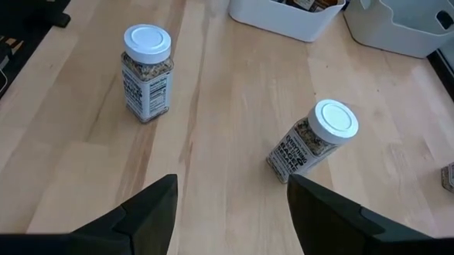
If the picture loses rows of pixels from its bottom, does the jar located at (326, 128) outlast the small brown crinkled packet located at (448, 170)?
Yes
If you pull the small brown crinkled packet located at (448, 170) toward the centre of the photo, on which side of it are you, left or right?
Left
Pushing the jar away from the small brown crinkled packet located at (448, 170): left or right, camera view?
Left
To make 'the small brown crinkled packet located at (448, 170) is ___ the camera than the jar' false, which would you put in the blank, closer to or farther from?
Closer to
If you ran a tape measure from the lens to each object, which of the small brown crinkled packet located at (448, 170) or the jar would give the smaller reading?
The jar
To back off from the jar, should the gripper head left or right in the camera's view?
Left
